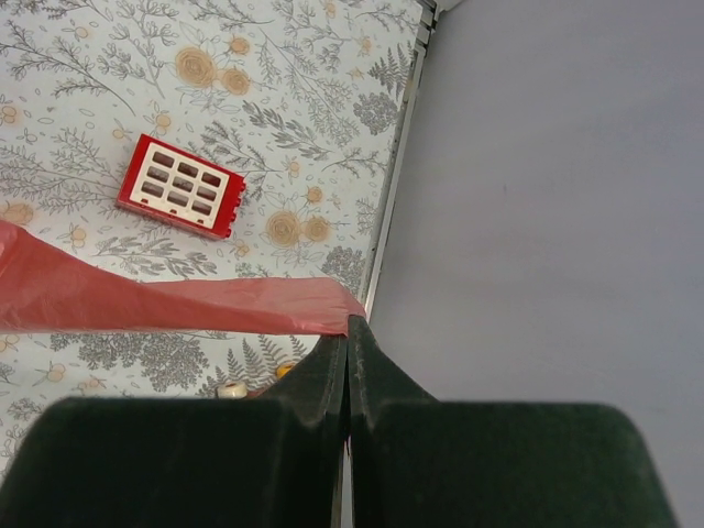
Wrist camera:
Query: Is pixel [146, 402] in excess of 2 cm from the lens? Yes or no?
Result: Yes.
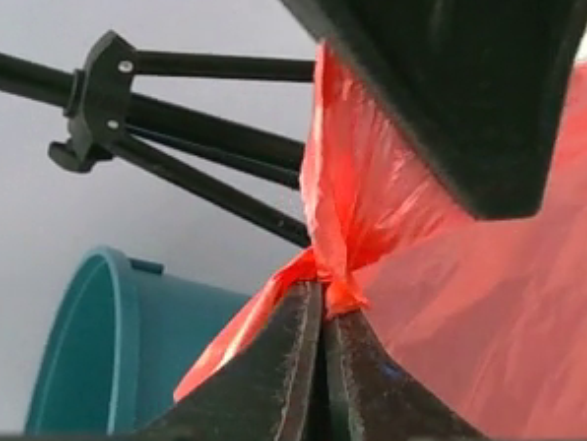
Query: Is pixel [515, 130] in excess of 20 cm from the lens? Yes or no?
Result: No.
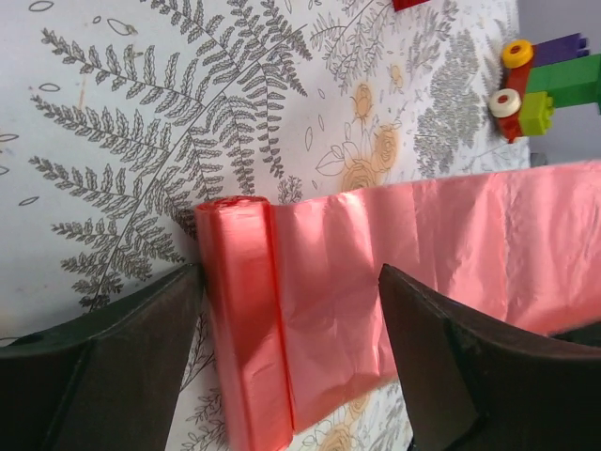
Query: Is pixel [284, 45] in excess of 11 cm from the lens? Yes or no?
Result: Yes.
